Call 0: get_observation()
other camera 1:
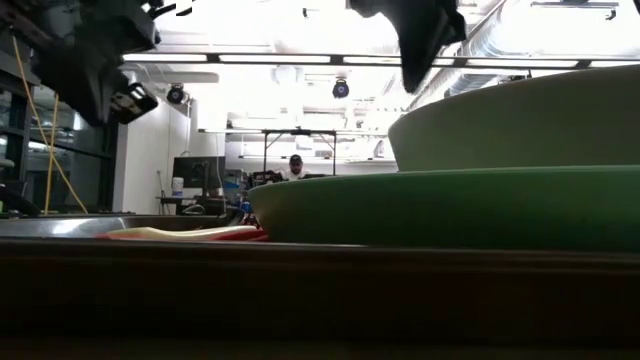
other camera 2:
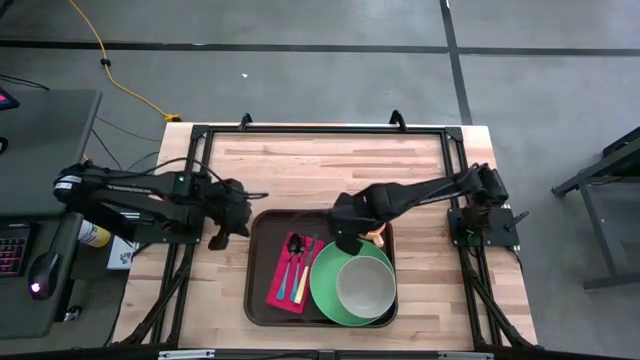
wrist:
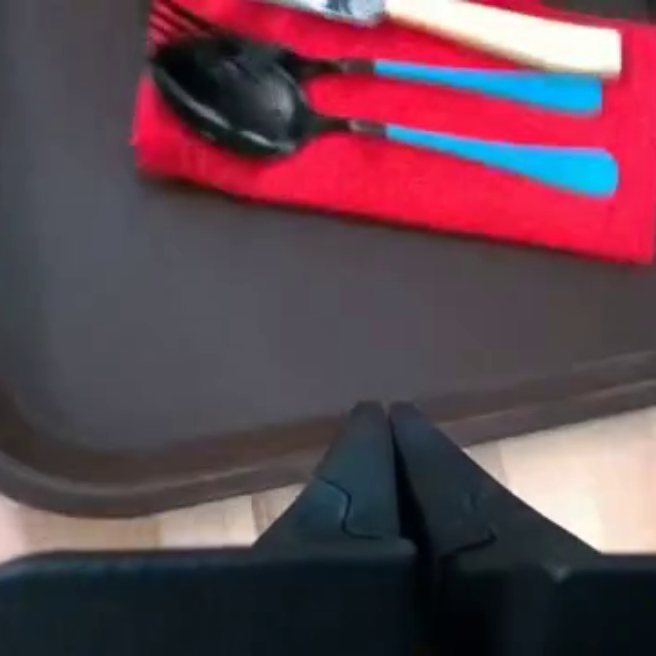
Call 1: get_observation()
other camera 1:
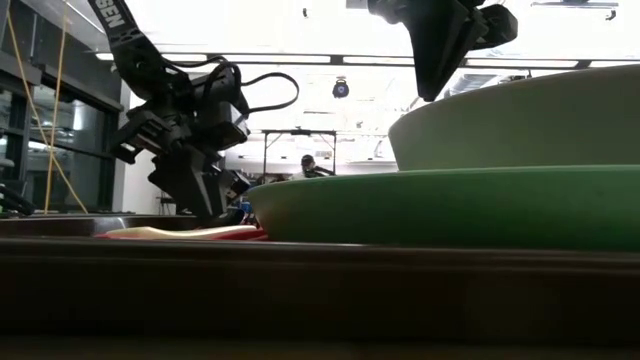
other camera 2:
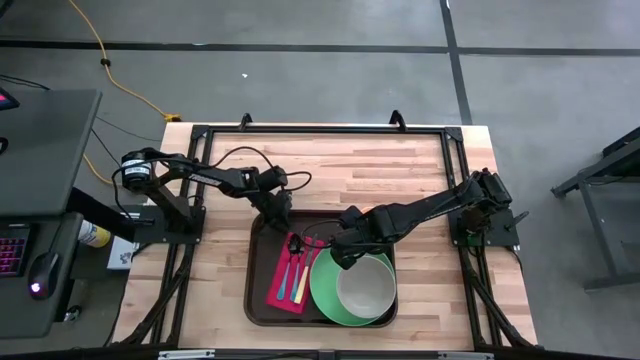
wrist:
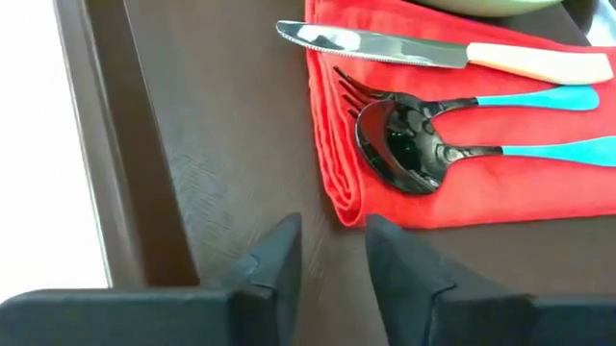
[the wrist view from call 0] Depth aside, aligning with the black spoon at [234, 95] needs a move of 5.3 cm to the left and 6.4 cm up.
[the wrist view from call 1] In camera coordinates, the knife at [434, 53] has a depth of 16.1 cm.
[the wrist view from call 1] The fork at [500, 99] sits 16.9 cm from the camera.
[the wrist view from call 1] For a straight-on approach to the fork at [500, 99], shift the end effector 9.4 cm to the right and 3.7 cm up.
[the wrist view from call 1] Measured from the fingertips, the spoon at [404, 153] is 4.8 cm away.
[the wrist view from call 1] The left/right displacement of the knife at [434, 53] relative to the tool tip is 5.4 cm to the right.
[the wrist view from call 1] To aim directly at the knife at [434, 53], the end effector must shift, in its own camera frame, up.
